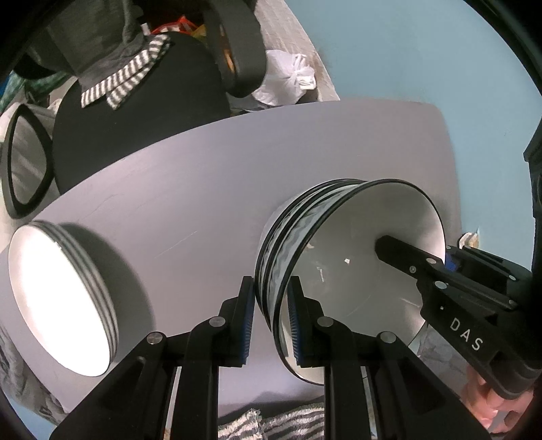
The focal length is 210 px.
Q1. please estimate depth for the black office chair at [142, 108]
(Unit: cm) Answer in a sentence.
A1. Measured from the camera, the black office chair at [142, 108] is 32.2 cm away.

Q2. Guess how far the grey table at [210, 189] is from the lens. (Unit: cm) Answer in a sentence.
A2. The distance from the camera to the grey table at [210, 189] is 16.7 cm.

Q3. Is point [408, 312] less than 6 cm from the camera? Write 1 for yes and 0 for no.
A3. 0

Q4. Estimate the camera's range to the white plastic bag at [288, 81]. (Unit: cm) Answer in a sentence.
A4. The picture puts the white plastic bag at [288, 81] at a depth of 47.2 cm.

